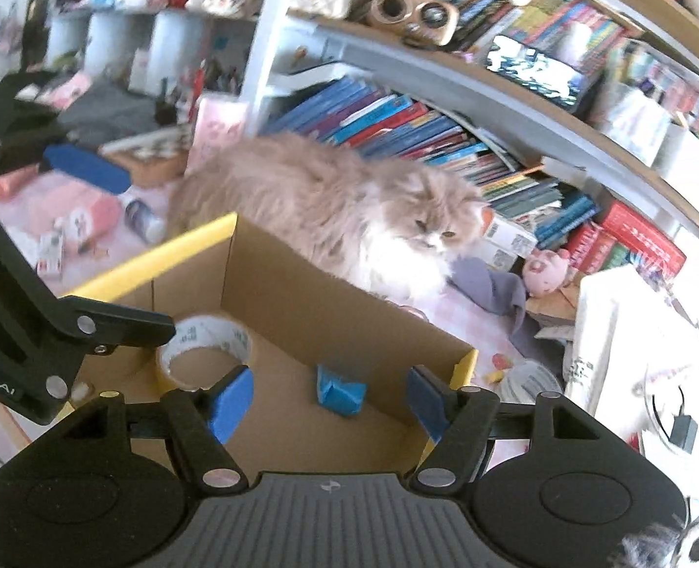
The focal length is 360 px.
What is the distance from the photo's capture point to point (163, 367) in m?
0.253

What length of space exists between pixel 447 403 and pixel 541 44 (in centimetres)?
60.9

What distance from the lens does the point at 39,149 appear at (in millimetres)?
121

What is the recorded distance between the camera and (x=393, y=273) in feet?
1.526

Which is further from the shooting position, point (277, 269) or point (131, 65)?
point (131, 65)

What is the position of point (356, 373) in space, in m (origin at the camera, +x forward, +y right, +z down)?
(0.321, 0.006, 0.079)

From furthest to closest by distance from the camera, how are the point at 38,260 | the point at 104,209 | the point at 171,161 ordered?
1. the point at 171,161
2. the point at 104,209
3. the point at 38,260

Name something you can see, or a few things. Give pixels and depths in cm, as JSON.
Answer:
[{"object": "pink case", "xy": [81, 214], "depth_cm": 34.1}, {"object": "fluffy ginger-and-white cat", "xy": [340, 204], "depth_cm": 42.7}, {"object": "open cardboard box", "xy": [316, 311], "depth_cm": 31.1}]

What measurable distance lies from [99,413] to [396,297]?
0.427 m

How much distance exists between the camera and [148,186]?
1.670ft

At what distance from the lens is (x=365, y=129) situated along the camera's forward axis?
24.66 inches

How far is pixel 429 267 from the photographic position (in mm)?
490

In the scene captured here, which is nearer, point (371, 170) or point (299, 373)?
point (299, 373)

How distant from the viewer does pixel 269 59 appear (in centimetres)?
55.6

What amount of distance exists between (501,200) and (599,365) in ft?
1.058

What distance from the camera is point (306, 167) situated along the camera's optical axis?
0.431 m

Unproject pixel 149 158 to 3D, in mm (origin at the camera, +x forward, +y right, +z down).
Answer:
(499, -317, -203)

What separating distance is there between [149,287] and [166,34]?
2.803ft
